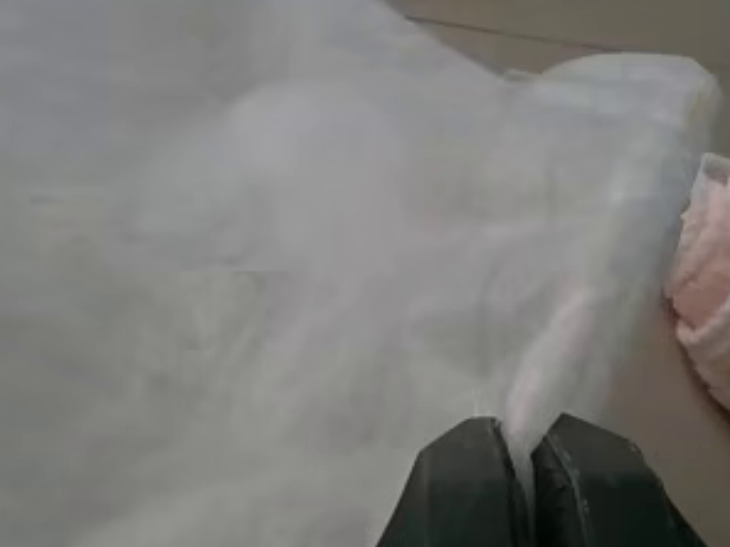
Give me the difference in range between the spot at pixel (699,365) and the spot at pixel (474,449), the first being farther. A rough figure will do.
11 inches

Give me the difference in range between the spot at pixel (494,3) and the spot at pixel (509,452), the first being farther. A rough figure will do.
12 inches

Give me the difference in range between the spot at pixel (35,30) and the spot at pixel (605,210), the first being farther. A rough figure will do.
2 inches

Estimate depth: the spot at pixel (551,153). A rough figure will do.
5 inches

